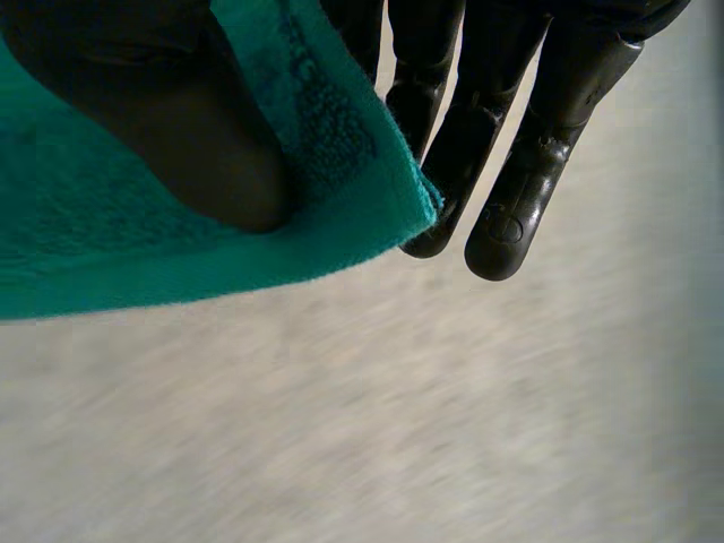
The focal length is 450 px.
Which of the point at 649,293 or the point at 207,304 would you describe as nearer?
the point at 207,304

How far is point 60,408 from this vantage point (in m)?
0.450

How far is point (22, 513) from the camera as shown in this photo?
1.432 feet

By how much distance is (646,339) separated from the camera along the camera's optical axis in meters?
0.919

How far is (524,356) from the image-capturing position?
75.7 centimetres

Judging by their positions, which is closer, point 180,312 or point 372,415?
point 180,312

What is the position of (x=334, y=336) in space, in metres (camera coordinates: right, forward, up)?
(-0.032, 0.593, -0.091)

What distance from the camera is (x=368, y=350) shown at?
0.617 metres

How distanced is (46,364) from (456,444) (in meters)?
0.554

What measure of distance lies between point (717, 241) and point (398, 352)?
36.14 inches

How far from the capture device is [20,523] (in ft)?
1.430

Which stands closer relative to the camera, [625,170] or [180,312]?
[180,312]

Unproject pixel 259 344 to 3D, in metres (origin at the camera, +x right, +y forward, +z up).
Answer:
(-0.121, 0.547, -0.094)

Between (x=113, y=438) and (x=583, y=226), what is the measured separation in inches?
31.87

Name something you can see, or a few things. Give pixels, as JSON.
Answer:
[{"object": "green towel", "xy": [171, 226]}]

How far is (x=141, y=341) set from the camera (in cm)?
48.6

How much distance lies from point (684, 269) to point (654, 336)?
184mm

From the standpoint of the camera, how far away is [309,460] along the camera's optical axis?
0.576 m
